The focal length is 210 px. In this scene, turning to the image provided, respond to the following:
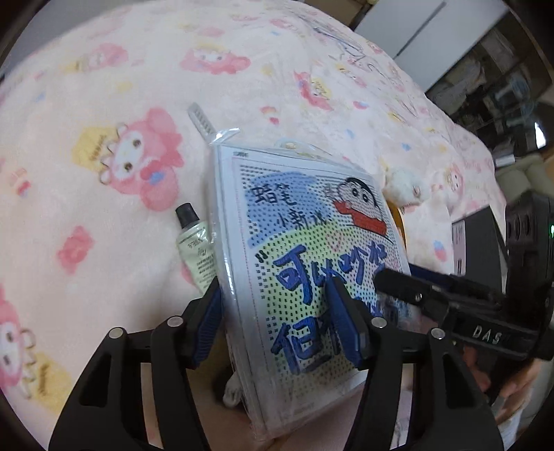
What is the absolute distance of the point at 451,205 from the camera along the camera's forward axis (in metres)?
0.290

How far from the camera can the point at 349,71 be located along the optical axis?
39.3 centimetres

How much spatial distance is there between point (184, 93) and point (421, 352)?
24.4 centimetres

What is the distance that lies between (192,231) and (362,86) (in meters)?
0.471

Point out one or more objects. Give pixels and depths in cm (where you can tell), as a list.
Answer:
- clear plastic pouch (305, 243)
- grey comb (201, 121): 15.8 cm
- pale green tube (197, 250): 13.0 cm

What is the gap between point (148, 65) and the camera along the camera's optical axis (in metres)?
0.152

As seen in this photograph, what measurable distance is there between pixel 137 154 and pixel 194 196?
57 millimetres

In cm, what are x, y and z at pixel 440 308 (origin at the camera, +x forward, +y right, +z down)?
(9.2, 9.9, 4.9)

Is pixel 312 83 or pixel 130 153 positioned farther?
pixel 312 83

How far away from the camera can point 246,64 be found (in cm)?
20.2

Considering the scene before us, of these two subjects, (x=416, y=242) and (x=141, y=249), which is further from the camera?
(x=416, y=242)

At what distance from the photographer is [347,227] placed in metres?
0.144

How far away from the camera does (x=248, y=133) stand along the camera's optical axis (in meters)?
0.177

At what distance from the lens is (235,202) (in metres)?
0.114

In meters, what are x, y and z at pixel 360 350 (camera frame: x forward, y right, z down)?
(0.063, 0.031, 0.045)

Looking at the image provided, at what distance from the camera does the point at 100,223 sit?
0.343ft

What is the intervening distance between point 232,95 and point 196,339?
20.6 cm
